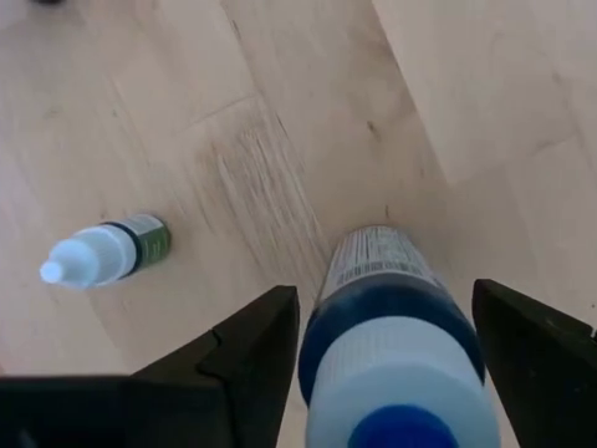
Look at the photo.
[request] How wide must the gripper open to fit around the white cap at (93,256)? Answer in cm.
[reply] 1.6 centimetres
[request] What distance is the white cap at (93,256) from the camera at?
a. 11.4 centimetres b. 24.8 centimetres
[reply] a.
